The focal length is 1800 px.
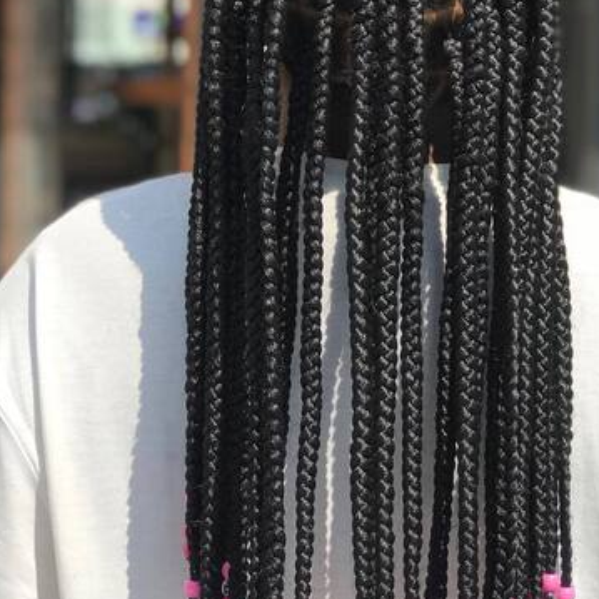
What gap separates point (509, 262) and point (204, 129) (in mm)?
225

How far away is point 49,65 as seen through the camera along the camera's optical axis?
580 cm

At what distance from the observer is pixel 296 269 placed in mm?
1184

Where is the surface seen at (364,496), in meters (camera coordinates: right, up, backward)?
(0.04, -0.13, -1.16)

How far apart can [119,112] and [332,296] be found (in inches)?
185

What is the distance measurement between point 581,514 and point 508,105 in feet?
0.94

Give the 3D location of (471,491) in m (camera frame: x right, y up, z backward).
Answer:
(0.11, -0.12, -1.16)

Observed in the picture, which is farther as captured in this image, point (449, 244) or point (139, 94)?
point (139, 94)

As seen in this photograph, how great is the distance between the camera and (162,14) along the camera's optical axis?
5.73 metres

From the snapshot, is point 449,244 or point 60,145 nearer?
point 449,244

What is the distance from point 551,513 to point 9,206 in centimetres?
483

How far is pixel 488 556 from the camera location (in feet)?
3.89

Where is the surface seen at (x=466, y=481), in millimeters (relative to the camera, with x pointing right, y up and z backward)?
(107, -117, -1156)

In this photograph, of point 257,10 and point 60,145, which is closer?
point 257,10

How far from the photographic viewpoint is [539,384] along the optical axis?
117 cm

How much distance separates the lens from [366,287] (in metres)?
1.15

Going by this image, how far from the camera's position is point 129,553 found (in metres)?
1.25

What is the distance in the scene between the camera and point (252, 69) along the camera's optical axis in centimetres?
116

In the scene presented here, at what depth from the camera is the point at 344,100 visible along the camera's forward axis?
1.17 metres

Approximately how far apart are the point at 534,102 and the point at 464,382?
19cm

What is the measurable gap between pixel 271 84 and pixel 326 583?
0.34m
